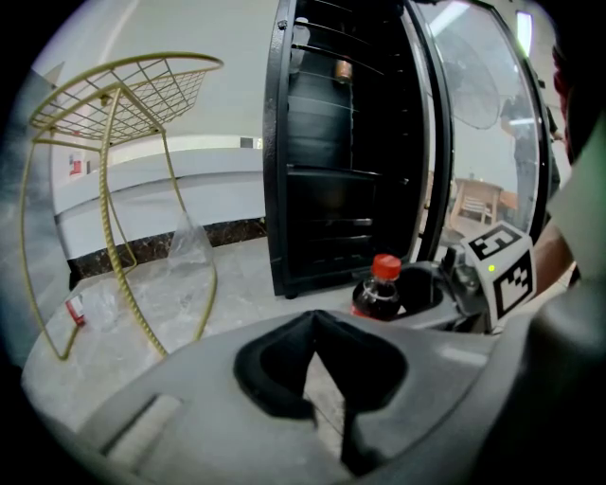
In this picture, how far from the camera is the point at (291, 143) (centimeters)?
44.6 centimeters
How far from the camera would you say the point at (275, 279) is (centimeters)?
25.6 centimeters
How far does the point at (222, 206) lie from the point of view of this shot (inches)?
21.0 inches
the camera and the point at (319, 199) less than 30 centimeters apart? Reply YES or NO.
NO
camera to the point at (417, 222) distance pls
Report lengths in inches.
12.6 inches
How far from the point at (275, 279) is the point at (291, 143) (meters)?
0.458 meters
